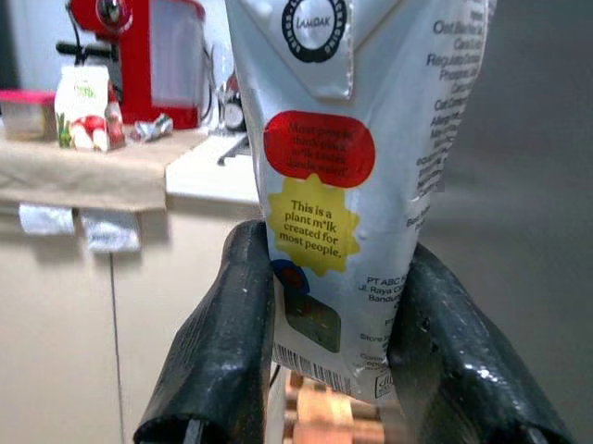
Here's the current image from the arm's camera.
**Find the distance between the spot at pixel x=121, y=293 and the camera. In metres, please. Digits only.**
0.590

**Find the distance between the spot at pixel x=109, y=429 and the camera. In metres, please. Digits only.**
0.699

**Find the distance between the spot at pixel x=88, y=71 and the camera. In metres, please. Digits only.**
0.539

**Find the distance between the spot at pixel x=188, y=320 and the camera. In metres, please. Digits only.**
0.063

